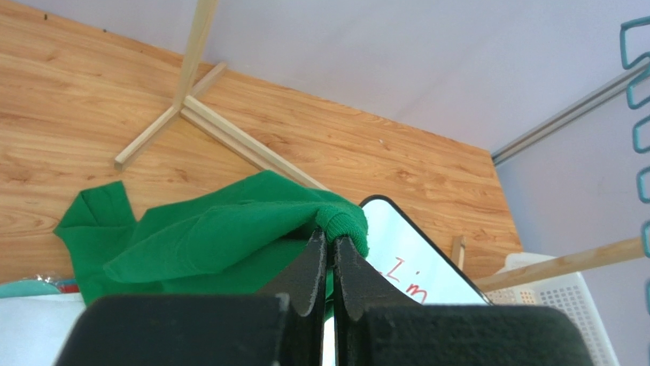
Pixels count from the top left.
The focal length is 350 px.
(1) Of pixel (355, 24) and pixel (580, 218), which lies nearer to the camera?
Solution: Pixel (355, 24).
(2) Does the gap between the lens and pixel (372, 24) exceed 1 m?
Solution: No.
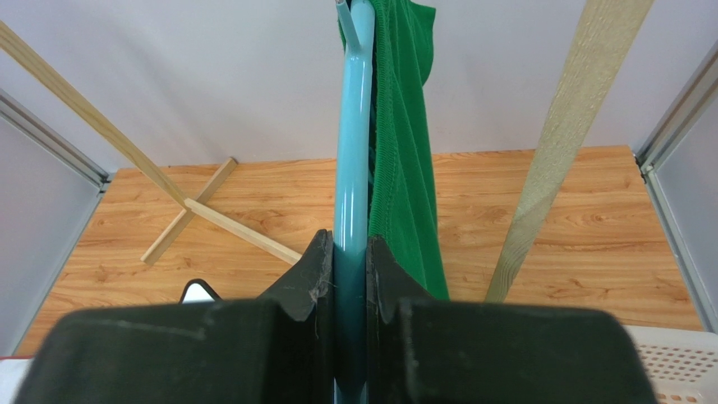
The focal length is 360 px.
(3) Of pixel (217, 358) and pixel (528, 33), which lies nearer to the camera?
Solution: Pixel (217, 358).
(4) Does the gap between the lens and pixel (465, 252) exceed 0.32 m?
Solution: Yes.
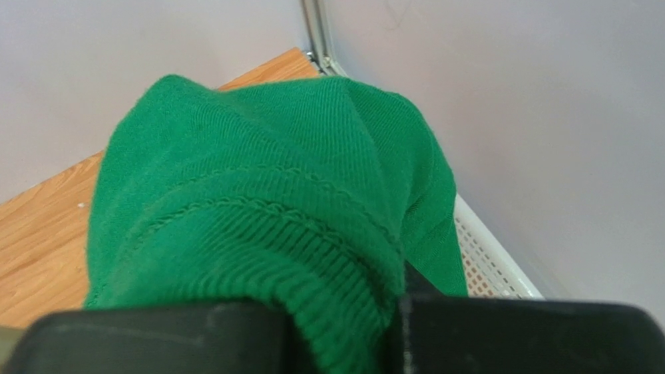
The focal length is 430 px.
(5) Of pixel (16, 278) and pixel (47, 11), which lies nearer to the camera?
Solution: Pixel (47, 11).
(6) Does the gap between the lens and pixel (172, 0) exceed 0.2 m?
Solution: Yes.
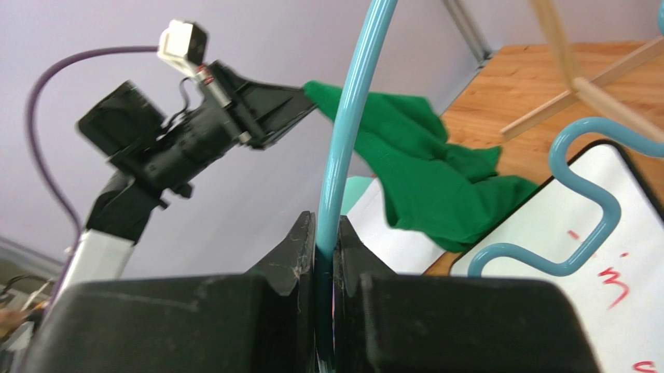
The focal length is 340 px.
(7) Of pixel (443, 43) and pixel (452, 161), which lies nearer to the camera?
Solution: Pixel (452, 161).
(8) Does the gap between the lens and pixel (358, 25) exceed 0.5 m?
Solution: Yes.
